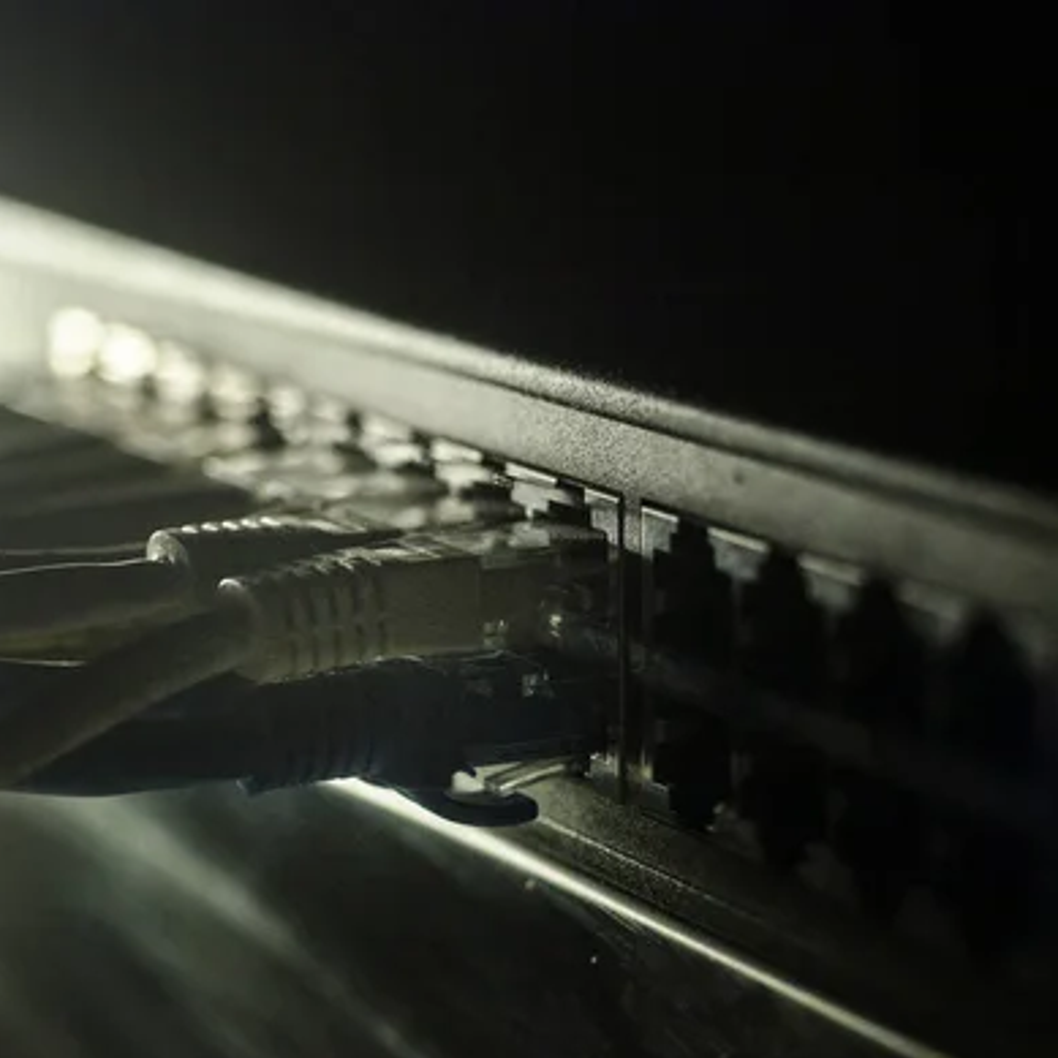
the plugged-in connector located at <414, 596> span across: 1.0 cm.
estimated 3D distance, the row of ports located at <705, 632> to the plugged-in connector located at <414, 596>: 2.6 cm.
